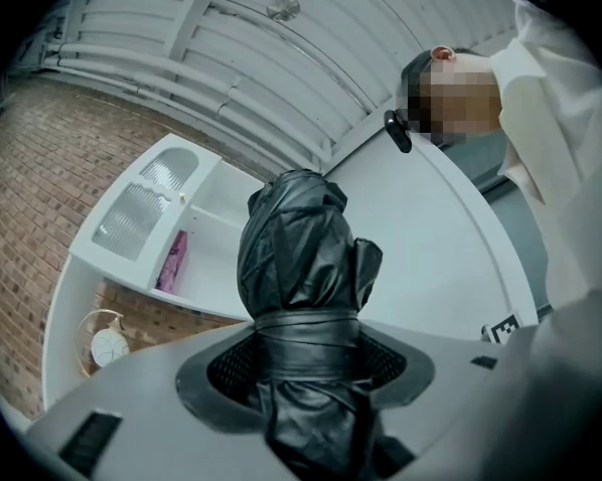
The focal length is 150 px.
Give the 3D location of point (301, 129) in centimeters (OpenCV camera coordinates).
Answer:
(0.0, -114.4, 136.0)

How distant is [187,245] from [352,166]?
138.8 cm

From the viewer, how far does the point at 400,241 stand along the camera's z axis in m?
0.695

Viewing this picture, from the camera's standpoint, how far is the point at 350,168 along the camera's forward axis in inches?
50.68

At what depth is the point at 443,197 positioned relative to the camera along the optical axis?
55.9 centimetres

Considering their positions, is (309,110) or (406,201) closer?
(406,201)

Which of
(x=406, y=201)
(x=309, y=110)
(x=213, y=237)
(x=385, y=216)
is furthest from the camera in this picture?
(x=309, y=110)

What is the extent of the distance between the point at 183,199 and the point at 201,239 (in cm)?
25.1

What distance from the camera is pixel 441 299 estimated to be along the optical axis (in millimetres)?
443

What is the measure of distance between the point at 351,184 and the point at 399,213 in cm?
55.7

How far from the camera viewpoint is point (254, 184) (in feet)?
2.536

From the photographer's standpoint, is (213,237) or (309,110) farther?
(309,110)

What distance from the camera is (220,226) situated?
22.83 inches

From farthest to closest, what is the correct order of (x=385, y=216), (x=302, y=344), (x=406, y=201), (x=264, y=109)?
(x=264, y=109) → (x=385, y=216) → (x=406, y=201) → (x=302, y=344)

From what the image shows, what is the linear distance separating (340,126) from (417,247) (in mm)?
1380

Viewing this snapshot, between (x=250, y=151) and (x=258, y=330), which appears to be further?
(x=250, y=151)

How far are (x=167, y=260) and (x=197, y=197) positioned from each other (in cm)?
28.9

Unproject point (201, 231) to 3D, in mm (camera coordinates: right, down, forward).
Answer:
(-442, -40, 611)

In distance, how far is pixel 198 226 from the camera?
58.2 centimetres

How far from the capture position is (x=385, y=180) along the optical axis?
912 millimetres

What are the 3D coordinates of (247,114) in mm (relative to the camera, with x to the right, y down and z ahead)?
(-428, -999, 966)

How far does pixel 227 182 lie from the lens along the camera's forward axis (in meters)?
0.756

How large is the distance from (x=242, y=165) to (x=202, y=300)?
42.93 inches
